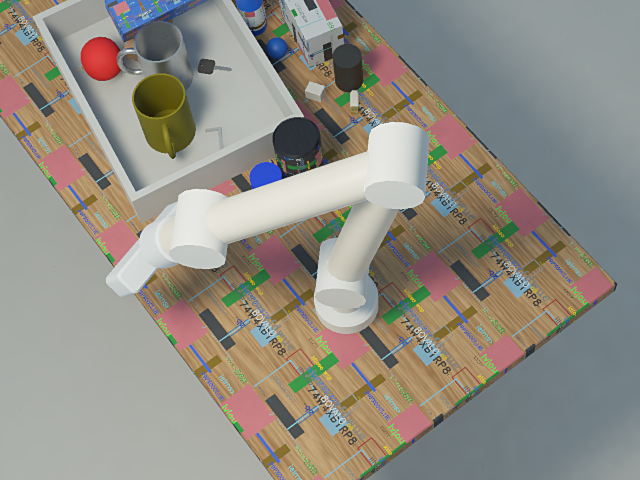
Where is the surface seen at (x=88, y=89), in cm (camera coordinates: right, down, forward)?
(-38.7, -25.2, 221.1)

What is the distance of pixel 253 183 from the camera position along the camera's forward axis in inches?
80.20

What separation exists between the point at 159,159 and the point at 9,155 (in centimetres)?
85.5

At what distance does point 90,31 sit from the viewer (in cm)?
226.2

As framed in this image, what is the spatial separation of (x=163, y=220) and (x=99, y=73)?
0.489 meters

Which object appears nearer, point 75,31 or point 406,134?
point 406,134

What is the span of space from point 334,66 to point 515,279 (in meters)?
0.453

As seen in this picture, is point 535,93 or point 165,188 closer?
point 165,188

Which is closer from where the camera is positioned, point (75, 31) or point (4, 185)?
point (75, 31)

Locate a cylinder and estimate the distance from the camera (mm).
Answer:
(348, 67), 2113 mm

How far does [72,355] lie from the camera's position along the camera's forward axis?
267.3 cm

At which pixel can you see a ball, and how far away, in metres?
(276,48), 2.186 metres

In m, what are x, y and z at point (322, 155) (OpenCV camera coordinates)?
(0.004, -0.132, 2.066)

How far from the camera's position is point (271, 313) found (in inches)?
79.35

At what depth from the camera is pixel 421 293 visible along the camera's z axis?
6.604 ft

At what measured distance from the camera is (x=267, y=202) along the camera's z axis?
64.83 inches

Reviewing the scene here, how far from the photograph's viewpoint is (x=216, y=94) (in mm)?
2189

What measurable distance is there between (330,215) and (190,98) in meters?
0.322

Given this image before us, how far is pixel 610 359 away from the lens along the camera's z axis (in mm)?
2591
